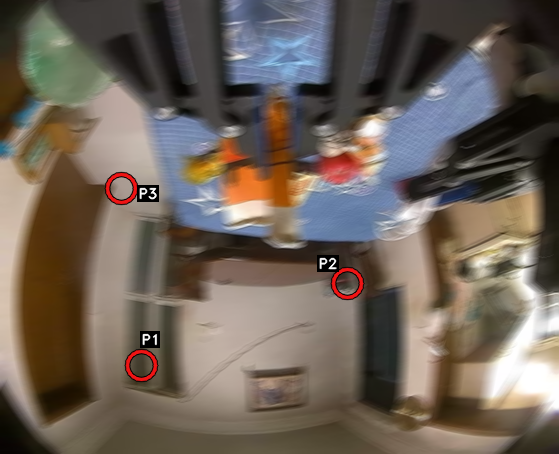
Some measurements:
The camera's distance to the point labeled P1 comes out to 5.1 ft.
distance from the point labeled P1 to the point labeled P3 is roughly 6.0 ft
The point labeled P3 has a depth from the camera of 5.3 ft.
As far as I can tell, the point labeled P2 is 7.2 ft from the camera.
